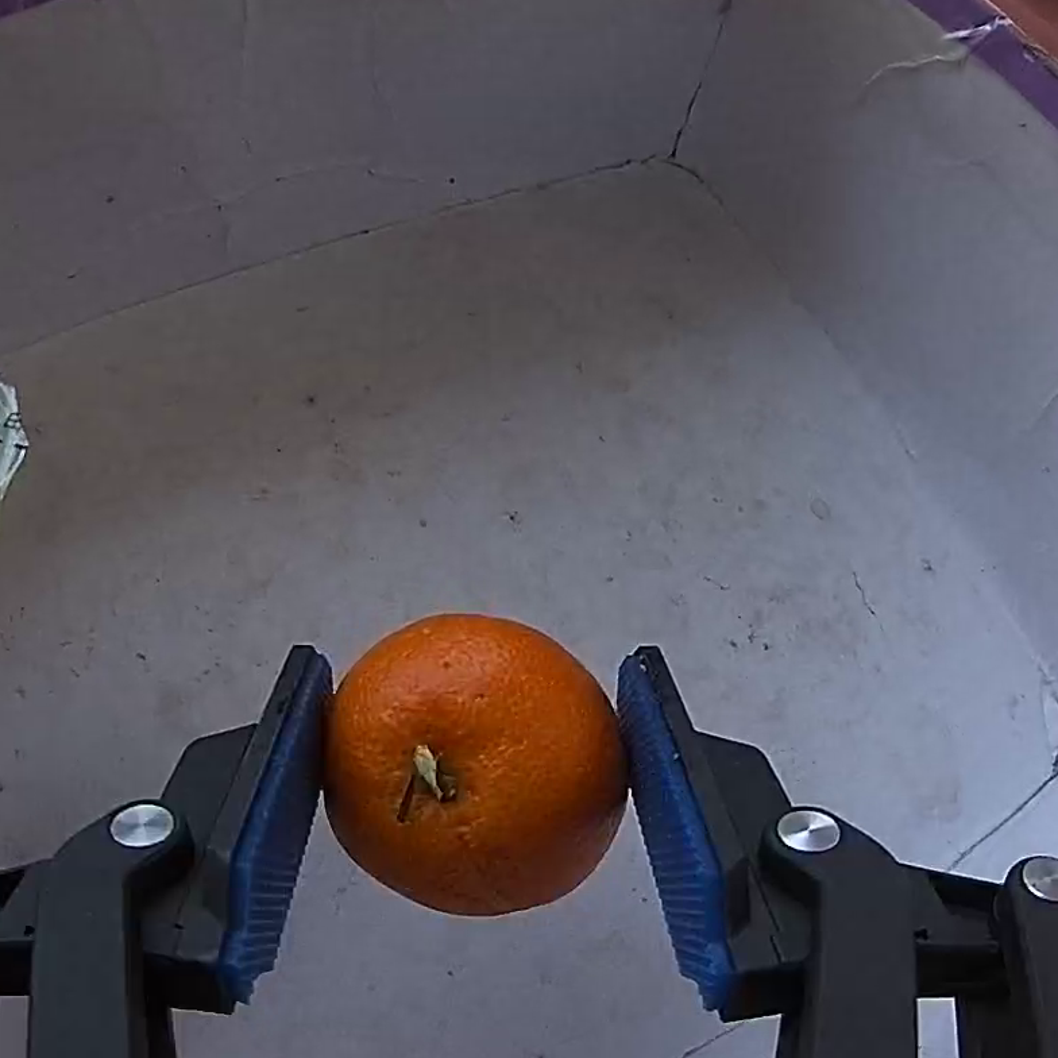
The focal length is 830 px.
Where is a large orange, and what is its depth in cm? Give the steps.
Location: (485, 706)
Edges: (325, 764), (624, 764)
Size in pixels = 624 − 325 = 299 px
Actual size ≈ 3.9 cm
Depth = focal length × actual size ÷ size in pixels = 830 × 3.9 ÷ 299 = 10.8 cm
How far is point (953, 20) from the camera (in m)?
0.163
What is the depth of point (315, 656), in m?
0.115
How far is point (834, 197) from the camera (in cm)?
22.3
